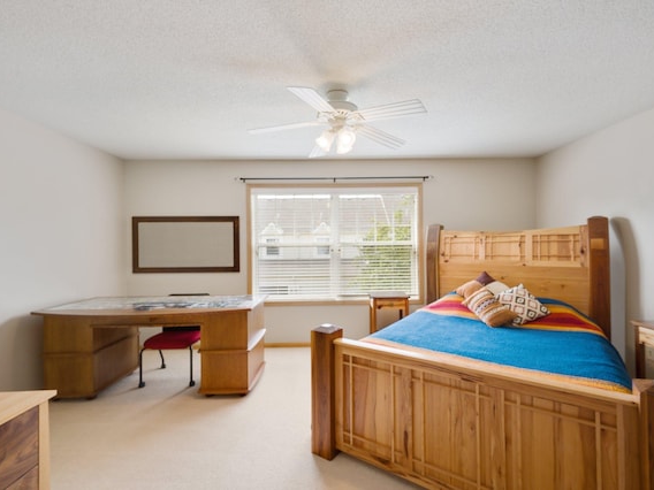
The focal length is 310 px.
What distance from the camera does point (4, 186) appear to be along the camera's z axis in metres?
2.58

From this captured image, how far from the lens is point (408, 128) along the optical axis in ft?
9.59

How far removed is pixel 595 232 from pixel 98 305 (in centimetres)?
469

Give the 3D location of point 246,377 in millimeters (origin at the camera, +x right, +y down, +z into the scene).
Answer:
(-701, 1173, 2746)

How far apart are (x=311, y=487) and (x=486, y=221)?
11.7 feet

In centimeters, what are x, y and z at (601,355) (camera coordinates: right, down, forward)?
(166, 67, 179)

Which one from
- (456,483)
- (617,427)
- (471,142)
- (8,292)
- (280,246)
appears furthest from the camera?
(280,246)

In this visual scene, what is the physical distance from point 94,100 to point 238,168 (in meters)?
1.78

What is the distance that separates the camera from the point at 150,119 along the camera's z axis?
2.74m

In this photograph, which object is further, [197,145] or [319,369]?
[197,145]

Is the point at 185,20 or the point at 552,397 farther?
the point at 185,20

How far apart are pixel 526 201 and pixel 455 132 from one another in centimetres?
172

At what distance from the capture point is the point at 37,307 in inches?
113

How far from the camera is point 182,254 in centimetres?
406

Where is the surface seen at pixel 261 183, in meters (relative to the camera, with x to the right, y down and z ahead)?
(-0.84, -0.81, 4.06)

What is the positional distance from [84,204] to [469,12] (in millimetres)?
3890

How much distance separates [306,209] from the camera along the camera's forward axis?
410 centimetres

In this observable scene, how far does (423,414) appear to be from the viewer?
1.60m

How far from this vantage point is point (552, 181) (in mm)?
3643

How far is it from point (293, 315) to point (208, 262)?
1.29 metres

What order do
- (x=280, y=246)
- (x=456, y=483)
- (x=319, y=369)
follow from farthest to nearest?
(x=280, y=246), (x=319, y=369), (x=456, y=483)

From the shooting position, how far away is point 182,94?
2289mm

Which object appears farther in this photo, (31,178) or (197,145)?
(197,145)
